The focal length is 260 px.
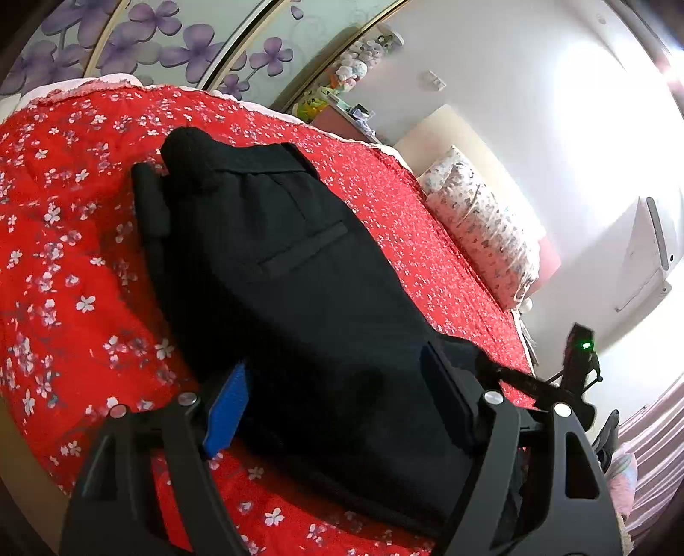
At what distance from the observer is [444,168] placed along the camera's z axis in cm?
139.7

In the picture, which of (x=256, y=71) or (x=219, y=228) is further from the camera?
(x=256, y=71)

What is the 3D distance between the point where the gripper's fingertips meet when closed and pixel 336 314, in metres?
0.023

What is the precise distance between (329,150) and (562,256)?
2.092 metres

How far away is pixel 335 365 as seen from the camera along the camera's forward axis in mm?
122

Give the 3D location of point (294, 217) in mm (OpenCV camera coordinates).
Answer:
(-31, -41, 170)

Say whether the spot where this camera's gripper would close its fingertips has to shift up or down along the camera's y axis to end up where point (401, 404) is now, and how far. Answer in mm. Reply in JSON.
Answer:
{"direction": "down", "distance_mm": 35}

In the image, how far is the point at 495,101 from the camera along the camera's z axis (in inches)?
52.71

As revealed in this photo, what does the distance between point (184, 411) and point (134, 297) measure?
0.232 feet

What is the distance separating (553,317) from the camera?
67.37 inches

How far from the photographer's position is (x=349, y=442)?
109 millimetres

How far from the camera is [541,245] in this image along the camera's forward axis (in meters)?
1.551

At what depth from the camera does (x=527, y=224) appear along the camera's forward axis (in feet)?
5.037

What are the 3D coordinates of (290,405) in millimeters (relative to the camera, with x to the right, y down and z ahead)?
(-23, 57, 109)

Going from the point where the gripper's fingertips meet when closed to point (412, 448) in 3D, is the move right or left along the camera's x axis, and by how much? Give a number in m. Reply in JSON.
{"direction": "right", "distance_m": 0.040}

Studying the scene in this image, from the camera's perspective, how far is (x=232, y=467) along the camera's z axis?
0.089m

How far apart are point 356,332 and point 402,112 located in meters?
1.961

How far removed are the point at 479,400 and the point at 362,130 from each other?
5.390ft

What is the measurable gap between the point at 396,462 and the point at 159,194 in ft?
0.616

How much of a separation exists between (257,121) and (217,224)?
28.9 cm

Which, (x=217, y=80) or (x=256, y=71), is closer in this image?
(x=217, y=80)

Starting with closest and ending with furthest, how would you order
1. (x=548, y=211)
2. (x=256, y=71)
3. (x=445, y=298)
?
(x=445, y=298) → (x=256, y=71) → (x=548, y=211)

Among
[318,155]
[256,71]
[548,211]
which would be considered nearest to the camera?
[318,155]

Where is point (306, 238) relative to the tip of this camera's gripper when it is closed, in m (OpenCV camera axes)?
(-0.022, -0.062, 0.038)

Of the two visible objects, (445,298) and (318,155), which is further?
(445,298)

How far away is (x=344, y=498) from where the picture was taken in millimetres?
104

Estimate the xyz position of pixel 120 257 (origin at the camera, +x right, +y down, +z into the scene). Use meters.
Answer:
(-0.112, -0.011, 0.099)
